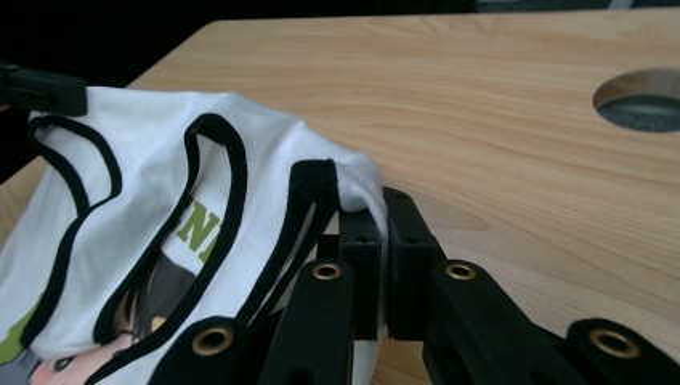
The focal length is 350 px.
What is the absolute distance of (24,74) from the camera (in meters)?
0.24

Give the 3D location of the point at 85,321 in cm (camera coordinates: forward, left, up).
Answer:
(20.6, 15.1, -7.7)

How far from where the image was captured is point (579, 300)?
13.1 cm

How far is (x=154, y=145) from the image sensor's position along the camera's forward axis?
0.24 m

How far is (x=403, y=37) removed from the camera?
30.1 cm

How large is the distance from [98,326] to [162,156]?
0.11m

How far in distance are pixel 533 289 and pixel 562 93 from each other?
0.12 meters

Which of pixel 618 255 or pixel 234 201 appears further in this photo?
pixel 234 201

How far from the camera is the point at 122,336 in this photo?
19.8cm

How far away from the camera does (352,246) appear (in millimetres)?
76

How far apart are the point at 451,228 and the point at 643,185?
0.270 ft

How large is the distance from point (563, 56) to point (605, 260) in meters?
0.14

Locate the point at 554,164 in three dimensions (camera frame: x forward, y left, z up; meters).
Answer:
(0.171, -0.106, 0.014)

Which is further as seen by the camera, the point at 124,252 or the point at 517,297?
the point at 124,252

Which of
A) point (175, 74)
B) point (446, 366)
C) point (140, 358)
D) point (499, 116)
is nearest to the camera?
point (446, 366)

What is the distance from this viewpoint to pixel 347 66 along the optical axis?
0.993 feet

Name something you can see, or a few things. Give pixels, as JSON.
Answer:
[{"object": "black-edged strap", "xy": [316, 182]}]

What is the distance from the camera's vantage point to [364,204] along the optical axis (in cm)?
9.4
